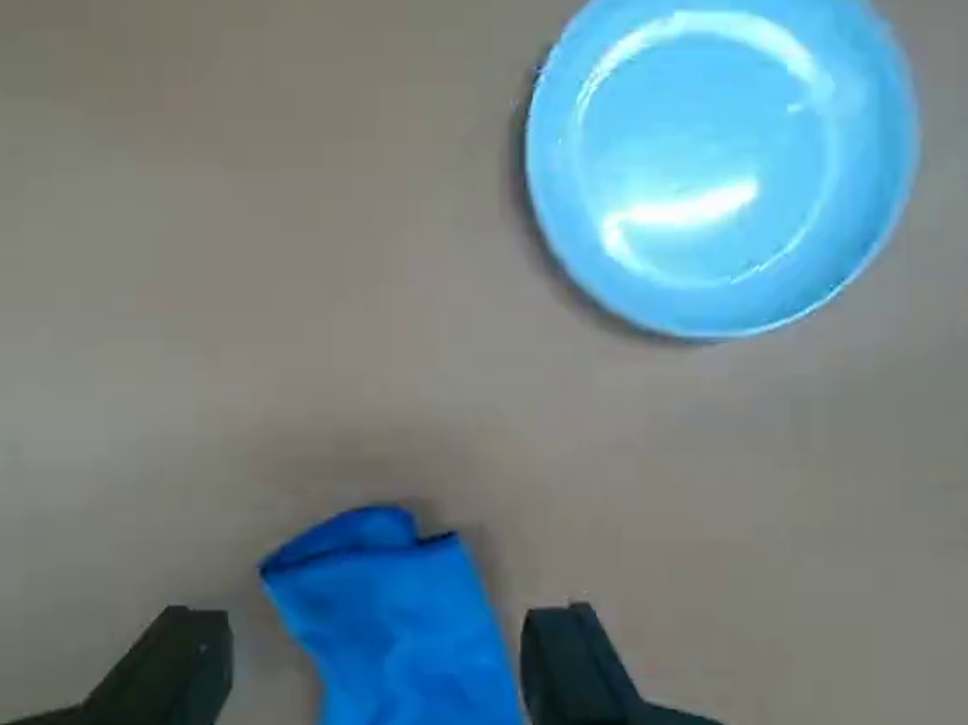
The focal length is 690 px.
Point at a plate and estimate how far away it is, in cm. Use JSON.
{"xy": [721, 149], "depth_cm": 37.0}
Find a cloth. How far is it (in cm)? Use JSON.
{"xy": [407, 681], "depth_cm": 36.5}
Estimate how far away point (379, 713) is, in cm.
36.5
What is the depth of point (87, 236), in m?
0.384
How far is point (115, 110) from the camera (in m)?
0.379
